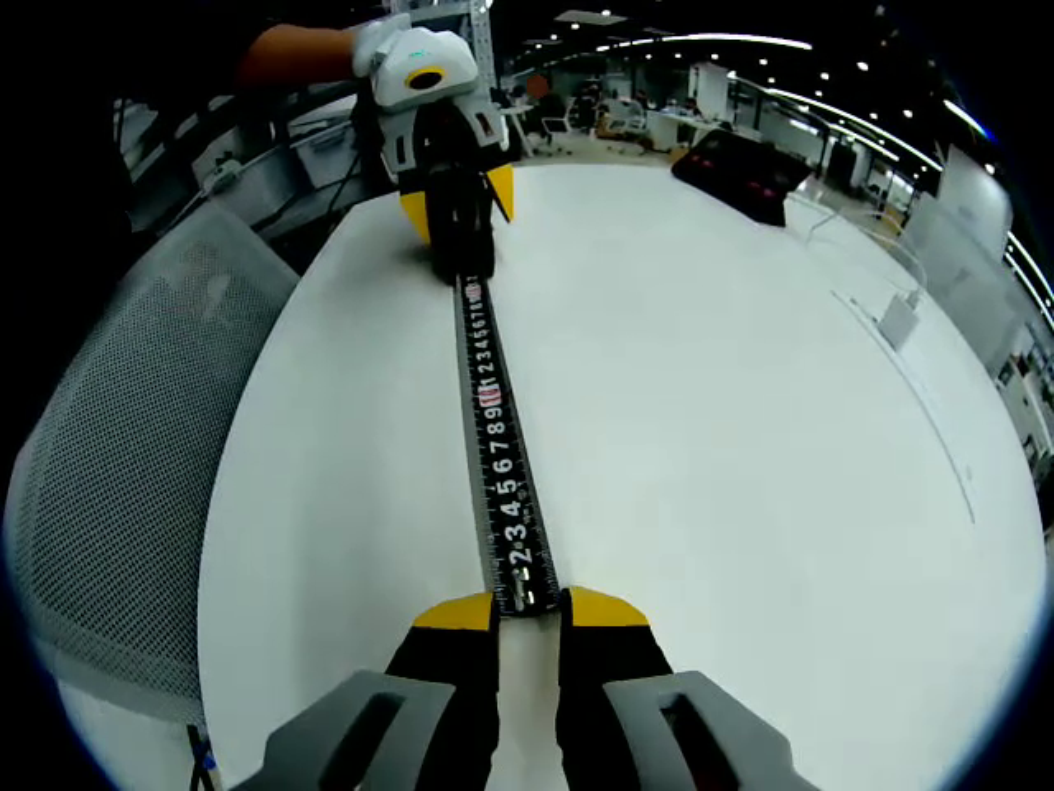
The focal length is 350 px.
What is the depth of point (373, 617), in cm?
11.9
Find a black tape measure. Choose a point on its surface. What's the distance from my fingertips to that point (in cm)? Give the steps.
Where the fingertips would meet: pixel (541, 579), depth ≈ 12.5 cm
Black tape measure: pixel (524, 585), depth ≈ 11.8 cm
Forward = object depth − fingertip depth = 11.8 − 12.5 = -0.7 cm
Right of the fingertips ≈ -0.6 cm
Down from the fingertips ≈ -0.1 cm
Total distance = √(forward² + right² + down²) = √((-0.7)² + (-0.6)² + (-0.1)²) = 0.9 cm
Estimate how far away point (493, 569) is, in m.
0.122
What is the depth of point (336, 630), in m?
0.114
